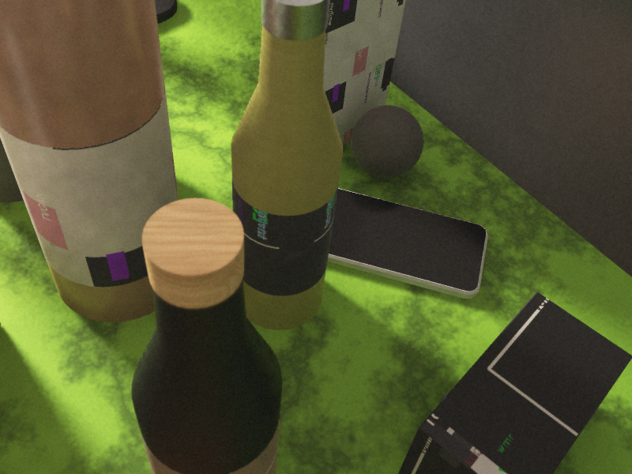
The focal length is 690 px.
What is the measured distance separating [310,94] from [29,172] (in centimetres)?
14.9

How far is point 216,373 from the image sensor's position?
23.9 centimetres

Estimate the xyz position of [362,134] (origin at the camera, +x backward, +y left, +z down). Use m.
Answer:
(-0.520, -0.035, -0.077)

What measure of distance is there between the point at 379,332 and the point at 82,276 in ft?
0.633

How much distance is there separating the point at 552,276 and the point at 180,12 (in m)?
0.435

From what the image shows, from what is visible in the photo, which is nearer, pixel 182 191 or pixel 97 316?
pixel 97 316

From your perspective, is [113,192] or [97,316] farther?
[97,316]

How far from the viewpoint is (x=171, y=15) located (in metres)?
0.669

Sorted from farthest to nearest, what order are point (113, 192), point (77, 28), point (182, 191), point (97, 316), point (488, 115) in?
point (488, 115), point (182, 191), point (97, 316), point (113, 192), point (77, 28)

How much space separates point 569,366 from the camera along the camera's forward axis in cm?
37.6

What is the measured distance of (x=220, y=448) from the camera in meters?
0.257

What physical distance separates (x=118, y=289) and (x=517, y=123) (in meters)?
0.516

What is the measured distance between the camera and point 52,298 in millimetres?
458

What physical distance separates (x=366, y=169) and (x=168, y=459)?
31.3cm

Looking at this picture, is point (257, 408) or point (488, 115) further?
point (488, 115)

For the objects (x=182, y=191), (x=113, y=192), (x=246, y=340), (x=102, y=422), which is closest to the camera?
(x=246, y=340)

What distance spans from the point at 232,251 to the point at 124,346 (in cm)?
26.5

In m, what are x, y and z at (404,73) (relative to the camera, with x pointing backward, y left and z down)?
(-0.890, -0.115, -0.211)

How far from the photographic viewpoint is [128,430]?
40.4 cm

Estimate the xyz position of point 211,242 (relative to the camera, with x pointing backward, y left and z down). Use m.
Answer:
(-0.204, 0.031, 0.002)

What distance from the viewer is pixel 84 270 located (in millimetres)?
407

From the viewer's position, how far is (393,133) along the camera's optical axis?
0.511 meters

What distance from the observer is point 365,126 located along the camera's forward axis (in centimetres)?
52.0
